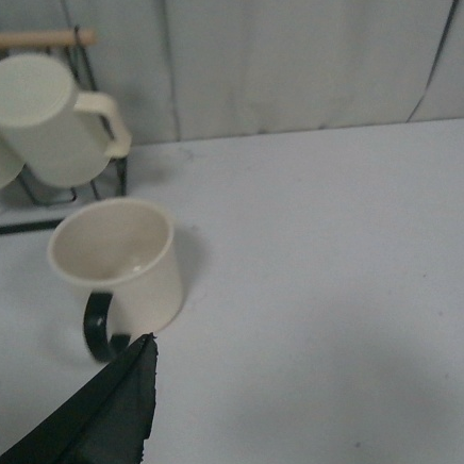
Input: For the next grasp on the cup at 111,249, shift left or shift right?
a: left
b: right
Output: a
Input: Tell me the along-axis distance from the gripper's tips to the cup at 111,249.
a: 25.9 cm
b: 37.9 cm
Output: a
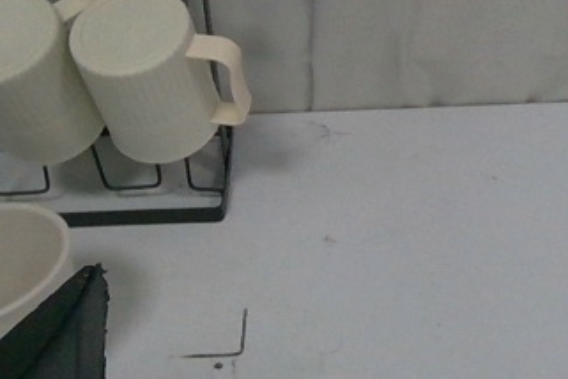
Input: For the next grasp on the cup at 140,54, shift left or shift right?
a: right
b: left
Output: b
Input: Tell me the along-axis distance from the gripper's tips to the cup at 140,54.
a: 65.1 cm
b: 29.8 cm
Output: b
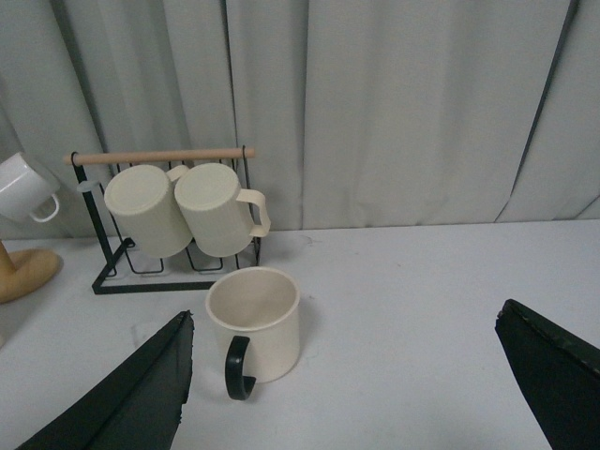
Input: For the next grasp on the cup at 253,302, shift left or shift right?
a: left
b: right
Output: a
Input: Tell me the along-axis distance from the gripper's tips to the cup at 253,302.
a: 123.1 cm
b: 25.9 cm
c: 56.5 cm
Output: b
